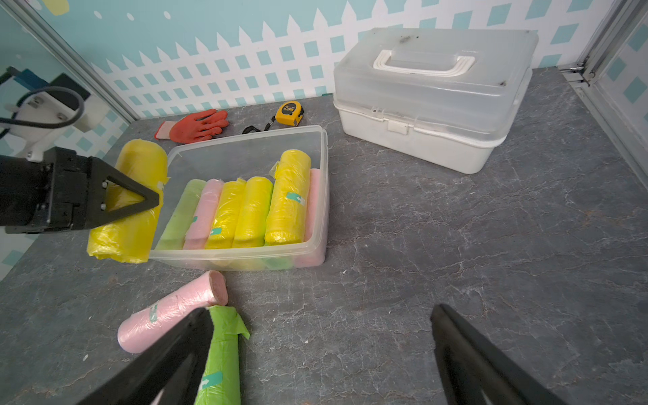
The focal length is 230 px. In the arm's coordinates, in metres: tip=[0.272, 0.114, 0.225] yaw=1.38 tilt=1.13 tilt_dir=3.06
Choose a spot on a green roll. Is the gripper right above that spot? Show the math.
Green roll: at (219, 390)
Where the gripper would land: (363, 363)
Offset right in the picture ≈ -0.154 m
Offset up in the picture ≈ -0.025 m
Picture right, in the arm's axes = (cos(yaw), sin(yaw)) = (cos(1.38), sin(1.38)) = (0.190, 0.982)
Picture up, in the arm's axes = (-sin(yaw), cos(yaw)) = (-0.982, 0.190)
Move = offset right × picture right + offset up × picture up = -0.154 × (0.190, 0.982) + (-0.025) × (-0.982, 0.190) = (-0.005, -0.156) m
Target = tip + move = (0.272, 0.114) + (-0.005, -0.156) = (0.267, -0.042) m
Distance to move = √((-0.005)² + (-0.156)²) = 0.156 m
Lined up (within 0.02 m)? 0.156 ≥ 0.02, so no
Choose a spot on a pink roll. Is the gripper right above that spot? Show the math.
Pink roll: at (154, 321)
Where the gripper would land: (363, 363)
Offset right in the picture ≈ -0.267 m
Offset up in the picture ≈ 0.040 m
Picture right, in the arm's axes = (cos(yaw), sin(yaw)) = (cos(1.38), sin(1.38)) = (0.190, 0.982)
Picture up, in the arm's axes = (-sin(yaw), cos(yaw)) = (-0.982, 0.190)
Move = offset right × picture right + offset up × picture up = -0.267 × (0.190, 0.982) + 0.040 × (-0.982, 0.190) = (-0.090, -0.255) m
Target = tip + move = (0.272, 0.114) + (-0.090, -0.255) = (0.182, -0.141) m
Distance to move = √((-0.090)² + (-0.255)²) = 0.270 m
Lined up (within 0.02 m)? 0.270 ≥ 0.02, so no
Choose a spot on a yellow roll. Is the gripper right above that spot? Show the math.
Yellow roll: at (287, 215)
Where the gripper would land: (363, 363)
Offset right in the picture ≈ -0.071 m
Offset up in the picture ≈ 0.137 m
Picture right, in the arm's axes = (cos(yaw), sin(yaw)) = (cos(1.38), sin(1.38)) = (0.190, 0.982)
Picture up, in the arm's axes = (-sin(yaw), cos(yaw)) = (-0.982, 0.190)
Move = offset right × picture right + offset up × picture up = -0.071 × (0.190, 0.982) + 0.137 × (-0.982, 0.190) = (-0.148, -0.044) m
Target = tip + move = (0.272, 0.114) + (-0.148, -0.044) = (0.124, 0.070) m
Distance to move = √((-0.148)² + (-0.044)²) = 0.154 m
Lined up (within 0.02 m)? 0.154 ≥ 0.02, so no
